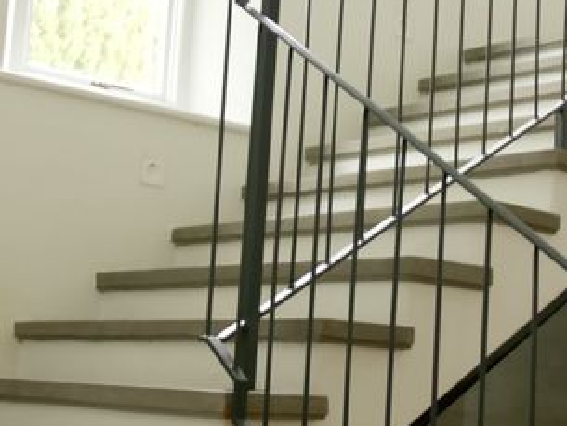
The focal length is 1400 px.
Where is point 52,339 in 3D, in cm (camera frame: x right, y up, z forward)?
(-68, -37, 420)

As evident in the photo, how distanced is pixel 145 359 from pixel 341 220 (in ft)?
2.53

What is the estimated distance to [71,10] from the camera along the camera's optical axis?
4980 millimetres

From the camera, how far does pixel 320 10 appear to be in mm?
5261

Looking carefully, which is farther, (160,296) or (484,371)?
(160,296)

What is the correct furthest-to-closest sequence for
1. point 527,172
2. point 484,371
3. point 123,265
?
point 123,265
point 527,172
point 484,371

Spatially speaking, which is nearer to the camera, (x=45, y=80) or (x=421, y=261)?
(x=421, y=261)

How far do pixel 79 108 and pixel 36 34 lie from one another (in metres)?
0.37

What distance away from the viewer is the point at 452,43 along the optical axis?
18.9 ft

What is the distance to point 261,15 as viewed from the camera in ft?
11.4

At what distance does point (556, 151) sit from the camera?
3.89 metres

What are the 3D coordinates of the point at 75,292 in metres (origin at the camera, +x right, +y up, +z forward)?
(-0.68, -0.26, 4.63)

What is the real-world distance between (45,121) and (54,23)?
1.55ft

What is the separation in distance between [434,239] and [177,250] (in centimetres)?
131

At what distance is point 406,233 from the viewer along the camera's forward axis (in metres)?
3.89

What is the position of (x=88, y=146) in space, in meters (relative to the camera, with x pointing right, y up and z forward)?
(-0.65, 0.23, 4.72)

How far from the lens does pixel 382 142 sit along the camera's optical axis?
497 cm

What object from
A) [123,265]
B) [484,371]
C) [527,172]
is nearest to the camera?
[484,371]

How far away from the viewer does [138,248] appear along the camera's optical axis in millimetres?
4821

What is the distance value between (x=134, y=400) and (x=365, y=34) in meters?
2.39

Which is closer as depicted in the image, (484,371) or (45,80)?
(484,371)

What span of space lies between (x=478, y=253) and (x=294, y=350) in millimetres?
597

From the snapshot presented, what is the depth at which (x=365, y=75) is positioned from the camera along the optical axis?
17.5 feet
